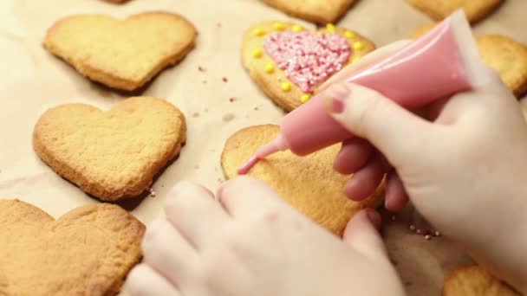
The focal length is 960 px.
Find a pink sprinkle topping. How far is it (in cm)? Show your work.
Location: (308, 56)
Edges: (265, 51), (348, 60)
Apparent size = sqrt((348 - 265)^2 + (60 - 51)^2) = 83 px
Physical size ≈ 4.4 cm
Distance = focal length * physical size / apparent size = 960 * 4.4 / 83 = 50.9 cm
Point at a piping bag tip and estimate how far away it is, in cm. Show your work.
Location: (263, 153)
Edges: (237, 172), (283, 139)
Apparent size = sqrt((283 - 237)^2 + (172 - 139)^2) = 57 px
Physical size ≈ 2.5 cm
Distance = focal length * physical size / apparent size = 960 * 2.5 / 57 = 42.1 cm
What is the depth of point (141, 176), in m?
0.46
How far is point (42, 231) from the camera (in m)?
0.44
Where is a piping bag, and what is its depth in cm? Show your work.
Location: (393, 80)
Edges: (238, 169), (474, 42)
Apparent size = sqrt((474 - 238)^2 + (169 - 42)^2) = 268 px
Physical size ≈ 10.6 cm
Distance = focal length * physical size / apparent size = 960 * 10.6 / 268 = 38.0 cm
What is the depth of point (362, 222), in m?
0.43
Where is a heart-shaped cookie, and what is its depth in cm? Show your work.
Location: (297, 176)
Edges: (228, 140), (375, 206)
Apparent size = sqrt((375 - 228)^2 + (206 - 140)^2) = 161 px
Physical size ≈ 7.6 cm
Distance = focal length * physical size / apparent size = 960 * 7.6 / 161 = 45.3 cm
